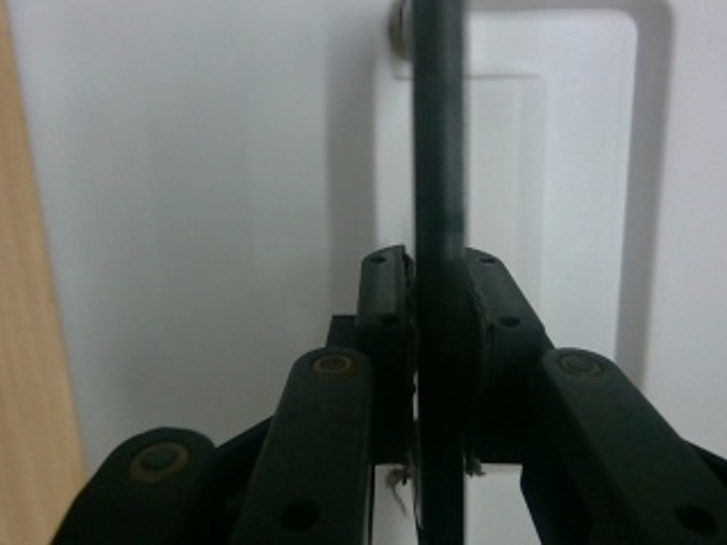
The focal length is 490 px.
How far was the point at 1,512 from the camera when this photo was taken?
0.296 meters

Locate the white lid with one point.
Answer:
(207, 205)

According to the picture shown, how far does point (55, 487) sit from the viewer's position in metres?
0.293

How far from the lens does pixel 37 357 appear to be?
27.3 cm

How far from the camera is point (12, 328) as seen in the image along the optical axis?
0.269 meters

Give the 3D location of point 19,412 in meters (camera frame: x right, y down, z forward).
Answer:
(-0.193, 0.079, 0.281)

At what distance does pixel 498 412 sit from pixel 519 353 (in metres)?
0.010

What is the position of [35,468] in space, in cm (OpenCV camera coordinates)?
(-19.0, 11.4, 29.0)

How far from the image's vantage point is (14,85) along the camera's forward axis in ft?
0.800

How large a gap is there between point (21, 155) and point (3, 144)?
0.010 m

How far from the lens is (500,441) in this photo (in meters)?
0.080

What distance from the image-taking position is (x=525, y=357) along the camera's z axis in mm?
77

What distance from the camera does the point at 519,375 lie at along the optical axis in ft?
0.254
